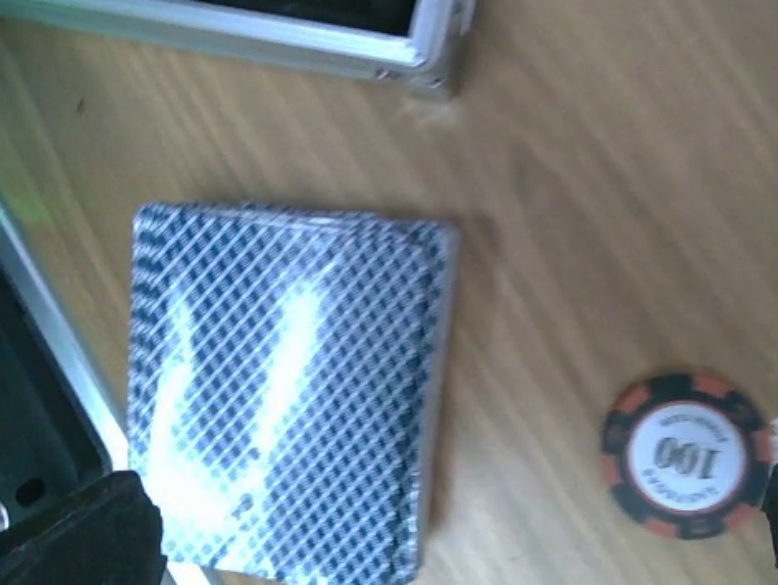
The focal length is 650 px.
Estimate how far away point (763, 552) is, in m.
0.154
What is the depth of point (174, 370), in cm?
15.5
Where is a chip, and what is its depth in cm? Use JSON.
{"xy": [684, 439], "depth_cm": 15.5}
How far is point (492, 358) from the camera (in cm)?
16.6
